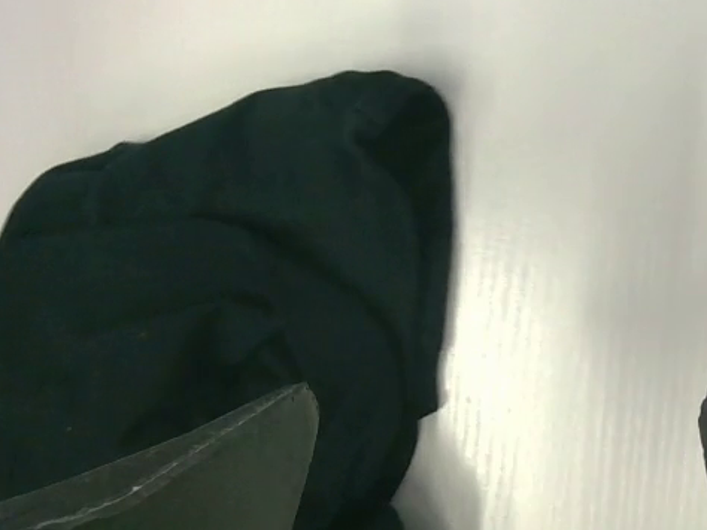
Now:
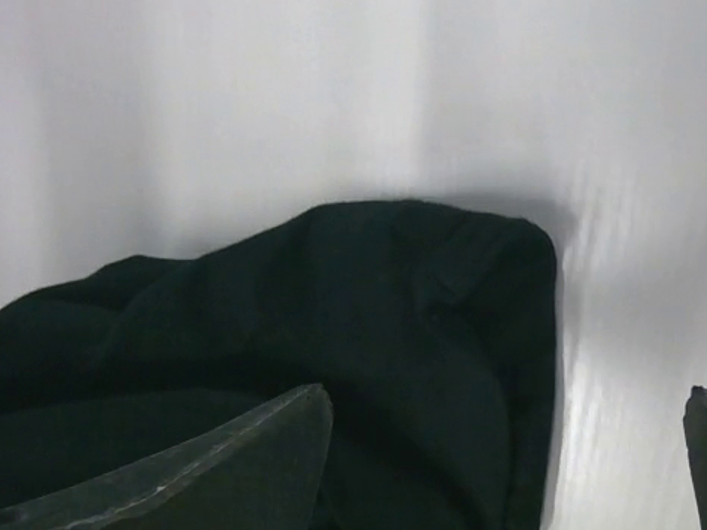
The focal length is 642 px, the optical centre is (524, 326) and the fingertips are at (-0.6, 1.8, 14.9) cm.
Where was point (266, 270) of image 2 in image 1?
[214, 145]
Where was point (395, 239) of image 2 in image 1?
[323, 108]
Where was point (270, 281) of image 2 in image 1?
[218, 152]
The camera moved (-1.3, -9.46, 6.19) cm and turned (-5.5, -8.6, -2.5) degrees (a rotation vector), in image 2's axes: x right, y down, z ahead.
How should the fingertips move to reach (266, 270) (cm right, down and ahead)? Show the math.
In image 1: (214, 145)
Lens distortion: small
Without the rotation = (214, 145) rotated by (5.5, 8.6, 2.5) degrees = (327, 78)
Disparity in y = 78 - 270 = -192 px
Pixels from centre = 78 - 326 = -248 px
Depth = (focal length * move down - pixels from centre * move ahead) / disparity = (642 * (-9.46) - (-248) * 6.19) / (-192) = (-6073.32 - (-1535.12)) / (-192) = -4538.2 / (-192) = 23.6 cm
Right of the camera = (x - centre x) * depth / focal length = (266 - 524) * 23.6 / 642 = -9.5 cm
Down from the camera = (y - centre y) * depth / focal length = (270 - 326) * 23.6 / 642 = -2.1 cm
From the fingertips = (right, down, depth) - fingertips = (-9.5, -2.1, 23.6) - (-0.6, 1.8, 14.9) = (-8.9, -3.9, 8.7) cm
Between the fingers? no
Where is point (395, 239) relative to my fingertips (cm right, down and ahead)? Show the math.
In image 1: (323, 108)
Lens distortion: small
Without the rotation = (323, 108) rotated by (5.5, 8.6, 2.5) degrees = (430, 39)
Disparity in y = 39 - 239 = -200 px
Pixels from centre = 39 - 326 = -287 px
Depth = (focal length * move down - pixels from centre * move ahead) / disparity = (642 * (-9.46) - (-287) * 6.19) / (-200) = (-6073.32 - (-1776.53)) / (-200) = -4296.79 / (-200) = 21.5 cm
Right of the camera = (x - centre x) * depth / focal length = (395 - 524) * 21.5 / 642 = -4.3 cm
Down from the camera = (y - centre y) * depth / focal length = (239 - 326) * 21.5 / 642 = -2.9 cm
From the fingertips = (right, down, depth) - fingertips = (-4.3, -2.9, 21.5) - (-0.6, 1.8, 14.9) = (-3.7, -4.7, 6.6) cm
Between the fingers? no
